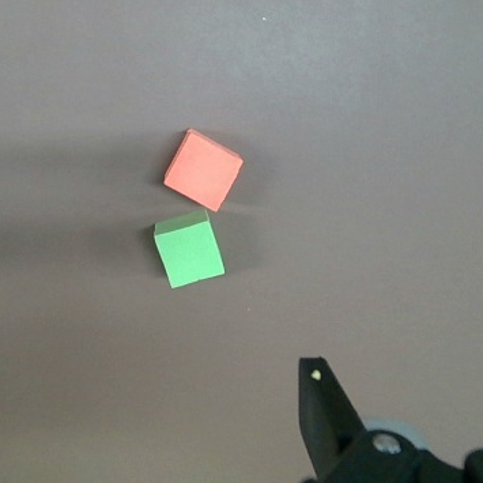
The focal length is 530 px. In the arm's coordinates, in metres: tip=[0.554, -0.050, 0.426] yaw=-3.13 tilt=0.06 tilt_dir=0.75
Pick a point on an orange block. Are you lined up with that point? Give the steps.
Orange block: at (202, 172)
Going straight down, the gripper lands at: (181, 177)
Gap right in the picture ≈ 0.021 m
Gap up in the picture ≈ 0.006 m
Picture right, in the arm's axes = (cos(yaw), sin(yaw)) = (cos(-3.13), sin(-3.13)) = (-1.000, -0.012)
Picture up, in the arm's axes = (-sin(yaw), cos(yaw)) = (0.012, -1.000)
Move = gap right × picture right + gap up × picture up = 0.021 × (-1.000, -0.012) + 0.006 × (0.012, -1.000) = (-0.021, -0.006) m
Goal = tip + move = (0.554, -0.050) + (-0.021, -0.006) = (0.533, -0.056) m
Length of the move = √((-0.021)² + (-0.006)²) = 0.022 m
Lined up (within 0.02 m)? 0.022 ≥ 0.02, so no
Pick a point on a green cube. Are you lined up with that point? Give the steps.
Green cube: at (187, 246)
Going straight down, the gripper lands at: (181, 177)
Gap right in the picture ≈ 0.005 m
Gap up in the picture ≈ -0.072 m
Picture right, in the arm's axes = (cos(yaw), sin(yaw)) = (cos(-3.13), sin(-3.13)) = (-1.000, -0.012)
Picture up, in the arm's axes = (-sin(yaw), cos(yaw)) = (0.012, -1.000)
Move = gap right × picture right + gap up × picture up = 0.005 × (-1.000, -0.012) + (-0.072) × (0.012, -1.000) = (-0.006, 0.072) m
Goal = tip + move = (0.554, -0.050) + (-0.006, 0.072) = (0.548, 0.022) m
Length of the move = √((-0.006)² + 0.072²) = 0.072 m
Lined up (within 0.02 m)? 0.072 ≥ 0.02, so no
